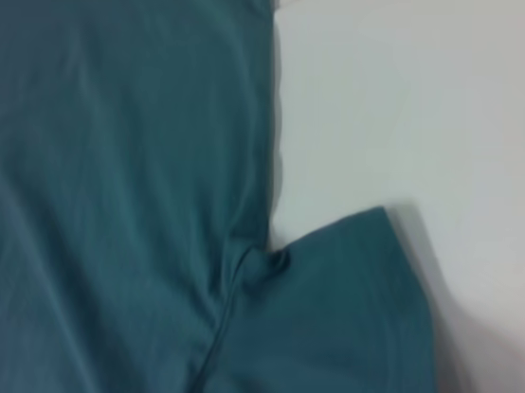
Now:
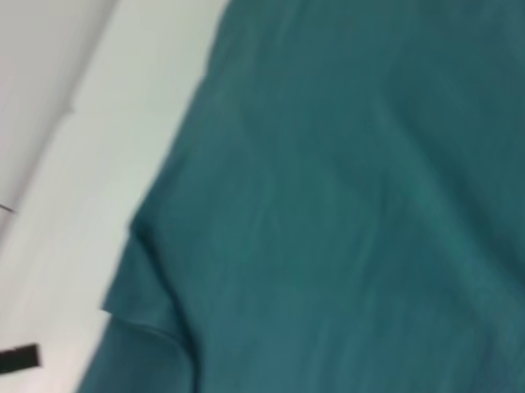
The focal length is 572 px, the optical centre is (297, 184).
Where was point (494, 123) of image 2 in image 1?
[73, 154]
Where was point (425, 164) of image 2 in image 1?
[27, 206]
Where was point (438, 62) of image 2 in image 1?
[36, 117]
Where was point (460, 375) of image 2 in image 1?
[52, 378]
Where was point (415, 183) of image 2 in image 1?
[21, 225]
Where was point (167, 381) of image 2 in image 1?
out of view
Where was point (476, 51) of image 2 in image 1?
[60, 101]
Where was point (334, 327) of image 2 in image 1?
out of view
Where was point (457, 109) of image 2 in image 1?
[49, 152]
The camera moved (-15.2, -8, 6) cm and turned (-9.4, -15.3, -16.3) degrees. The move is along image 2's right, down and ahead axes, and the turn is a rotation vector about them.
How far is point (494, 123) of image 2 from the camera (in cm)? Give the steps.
Match in image 1: (73, 154)
Lens distortion: small
Without the rotation = (73, 154) rotated by (9.4, 15.3, 16.3) degrees = (260, 25)
Shift in x = 260 - 494 = -234 px
Pixels from centre = 260 - 297 = -37 px
Depth = (focal length * move right - pixels from centre * move ahead) / shift = (572 * (-15.2) - (-37) * 6) / (-234) = (-8694.4 - (-222)) / (-234) = -8472.4 / (-234) = 36.2 cm
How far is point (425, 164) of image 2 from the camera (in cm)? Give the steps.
Match in image 1: (27, 206)
Lens distortion: small
Without the rotation = (27, 206) rotated by (9.4, 15.3, 16.3) degrees = (209, 63)
Shift in x = 209 - 425 = -216 px
Pixels from centre = 209 - 297 = -88 px
Depth = (focal length * move right - pixels from centre * move ahead) / shift = (572 * (-15.2) - (-88) * 6) / (-216) = (-8694.4 - (-528)) / (-216) = -8166.4 / (-216) = 37.8 cm
